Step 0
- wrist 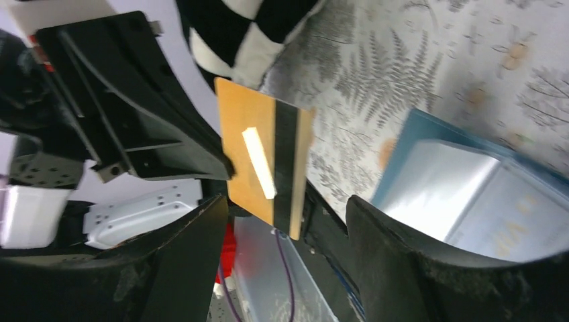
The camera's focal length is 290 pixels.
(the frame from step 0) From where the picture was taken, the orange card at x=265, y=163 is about 5.9 in away.
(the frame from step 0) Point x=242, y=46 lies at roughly 14.5 in from the camera.
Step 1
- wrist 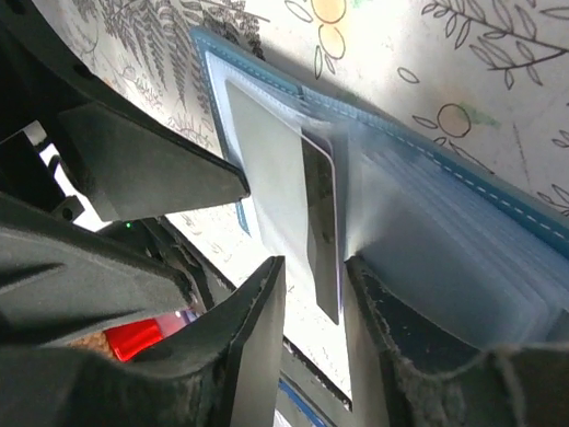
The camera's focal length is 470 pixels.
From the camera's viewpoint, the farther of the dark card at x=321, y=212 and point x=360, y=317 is the dark card at x=321, y=212.
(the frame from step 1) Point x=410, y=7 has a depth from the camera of 3.7 in.
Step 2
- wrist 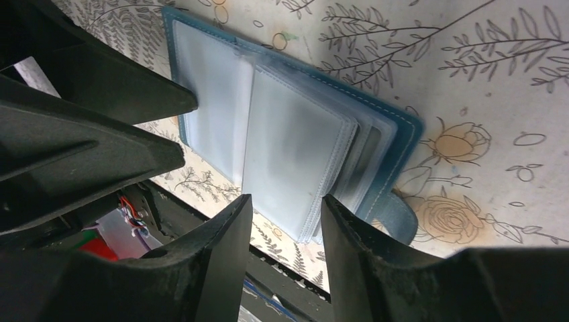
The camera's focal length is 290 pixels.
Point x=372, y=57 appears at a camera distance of 4.6 in.
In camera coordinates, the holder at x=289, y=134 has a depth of 5.7 in.
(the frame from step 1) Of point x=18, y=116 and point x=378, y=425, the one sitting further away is point x=18, y=116.
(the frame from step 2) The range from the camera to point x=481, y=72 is 3.8 in.
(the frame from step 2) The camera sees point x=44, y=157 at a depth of 4.6 in.
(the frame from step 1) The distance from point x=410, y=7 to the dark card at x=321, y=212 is 2.6 in.
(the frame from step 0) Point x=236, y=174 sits 6.6 in from the camera.
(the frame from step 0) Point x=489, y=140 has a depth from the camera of 8.2 in.
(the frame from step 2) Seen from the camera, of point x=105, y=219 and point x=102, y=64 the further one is point x=105, y=219.
